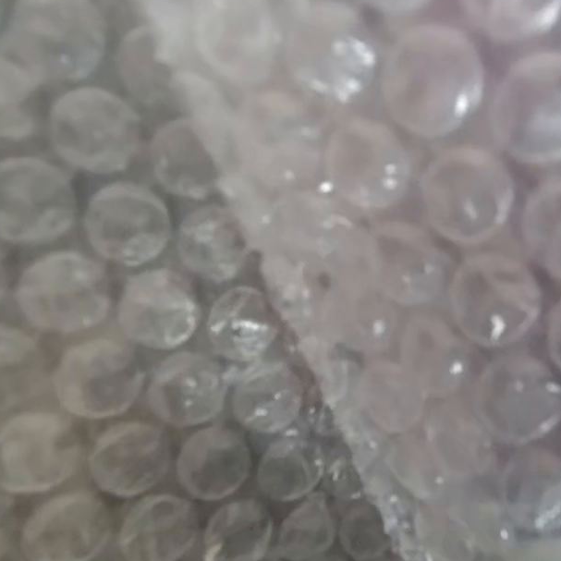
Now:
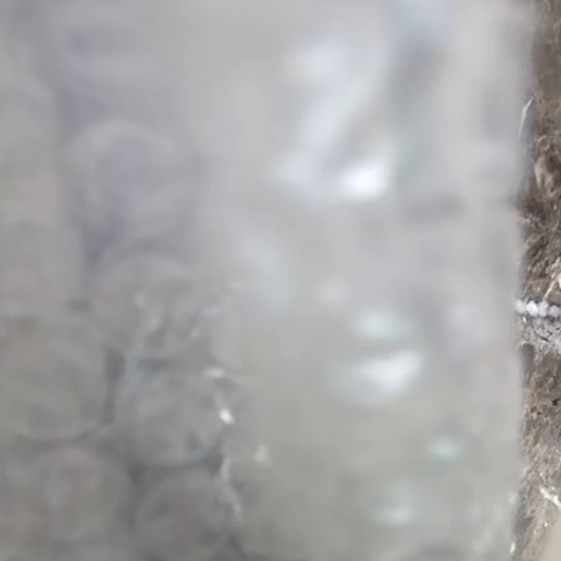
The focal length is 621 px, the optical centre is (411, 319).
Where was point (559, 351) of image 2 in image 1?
out of view
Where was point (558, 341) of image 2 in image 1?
out of view
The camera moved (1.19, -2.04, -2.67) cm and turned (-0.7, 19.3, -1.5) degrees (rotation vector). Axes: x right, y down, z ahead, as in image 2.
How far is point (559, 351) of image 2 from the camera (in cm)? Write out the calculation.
Same point in image 1: out of view, so can't triangulate
Depth by eye ≈ 26.3 cm
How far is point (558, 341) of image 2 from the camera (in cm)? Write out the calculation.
Same point in image 1: out of view, so can't triangulate
Depth by eye ≈ 26.0 cm
